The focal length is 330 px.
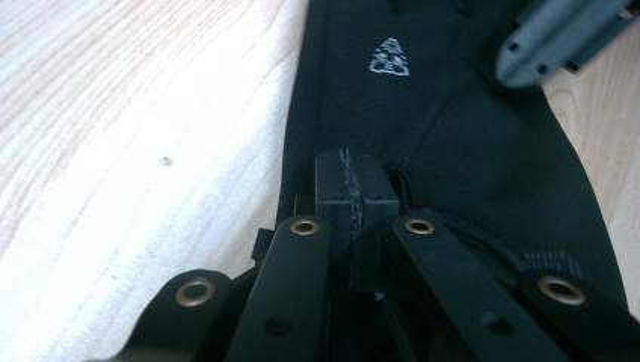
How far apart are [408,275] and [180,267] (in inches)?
2.99

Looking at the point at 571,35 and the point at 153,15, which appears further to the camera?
the point at 153,15

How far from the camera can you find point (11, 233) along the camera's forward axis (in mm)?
104

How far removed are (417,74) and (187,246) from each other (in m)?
0.11

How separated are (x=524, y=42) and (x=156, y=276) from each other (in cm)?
14.7

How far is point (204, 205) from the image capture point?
114 mm

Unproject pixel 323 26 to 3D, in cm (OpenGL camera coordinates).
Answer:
(0.1, 6.2, -13.1)

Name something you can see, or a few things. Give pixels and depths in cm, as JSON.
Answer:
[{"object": "black glove", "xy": [453, 128], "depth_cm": 12.7}, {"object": "small white logo", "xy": [390, 59], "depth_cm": 13.2}]

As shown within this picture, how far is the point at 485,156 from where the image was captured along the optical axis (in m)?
0.12

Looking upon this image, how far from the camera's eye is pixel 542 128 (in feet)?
0.44

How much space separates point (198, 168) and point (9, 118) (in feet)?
0.23

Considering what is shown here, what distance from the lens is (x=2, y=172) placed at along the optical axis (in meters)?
0.11

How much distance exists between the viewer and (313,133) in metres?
0.11

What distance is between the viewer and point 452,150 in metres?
0.12

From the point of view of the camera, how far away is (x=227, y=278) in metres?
0.06

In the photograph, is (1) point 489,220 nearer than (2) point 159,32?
Yes

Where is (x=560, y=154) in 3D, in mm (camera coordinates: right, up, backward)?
(96, 11, -129)
